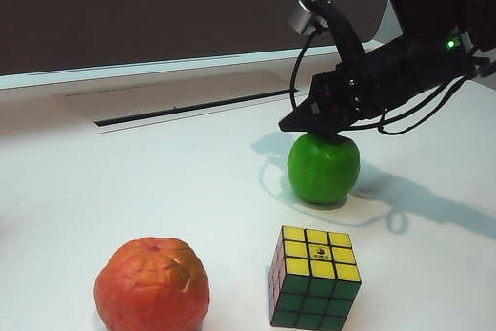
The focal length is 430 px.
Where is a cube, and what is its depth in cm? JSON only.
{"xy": [314, 275], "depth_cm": 30.9}
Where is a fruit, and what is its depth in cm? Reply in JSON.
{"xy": [151, 291], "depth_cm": 26.1}
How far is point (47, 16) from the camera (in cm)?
53.9
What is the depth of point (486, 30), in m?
0.349
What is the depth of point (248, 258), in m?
0.395
